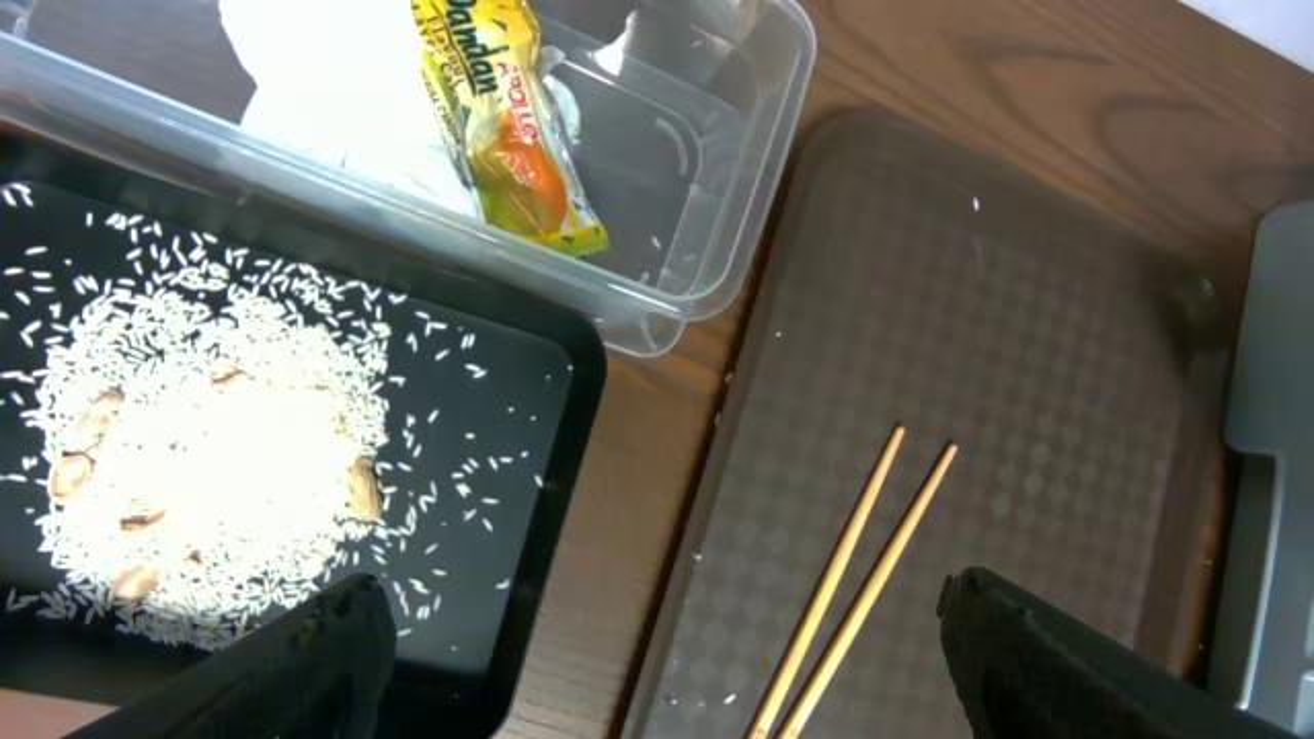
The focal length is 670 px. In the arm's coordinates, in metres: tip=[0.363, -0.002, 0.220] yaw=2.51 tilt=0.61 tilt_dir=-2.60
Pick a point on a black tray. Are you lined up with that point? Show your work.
Black tray: pixel (70, 659)
Where the gripper would land if lowered vertically: (534, 487)
Error right in the image ≈ -0.180 m
Error up in the image ≈ -0.066 m
Image right, in the arm's axes = (cos(yaw), sin(yaw)) = (cos(2.51), sin(2.51)) = (-0.807, 0.590)
Image up, in the arm's axes = (-sin(yaw), cos(yaw)) = (-0.590, -0.807)
Move = error right · image right + error up · image up = -0.180 · (-0.807, 0.590) + (-0.066) · (-0.590, -0.807) = (0.184, -0.053) m
New position = tip + move = (0.363, -0.002) + (0.184, -0.053) = (0.547, -0.055) m
Distance to move = √(0.184² + (-0.053)²) = 0.191 m
Lined up (within 0.02 m)? 0.191 ≥ 0.02, so no
